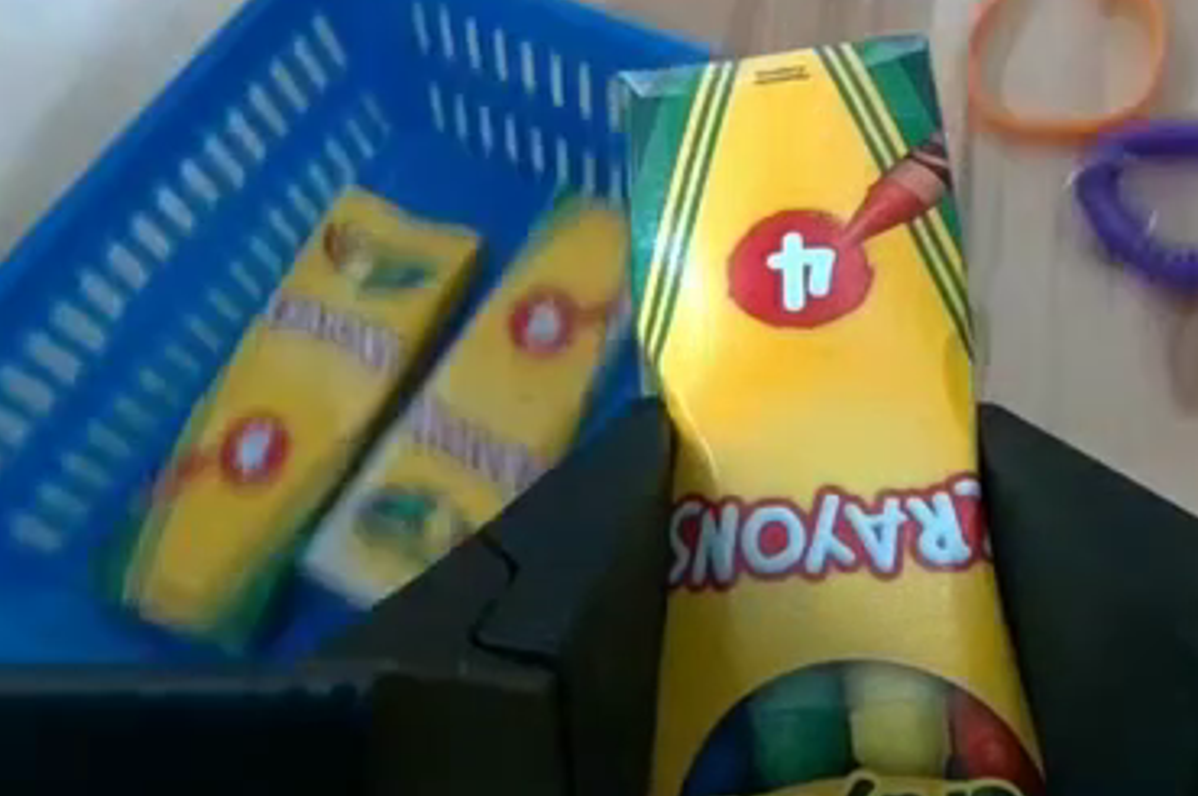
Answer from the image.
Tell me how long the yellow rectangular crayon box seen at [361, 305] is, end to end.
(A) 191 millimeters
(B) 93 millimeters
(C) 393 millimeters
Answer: (B)
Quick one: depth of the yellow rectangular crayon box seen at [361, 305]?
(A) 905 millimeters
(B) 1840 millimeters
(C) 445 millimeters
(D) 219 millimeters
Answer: (D)
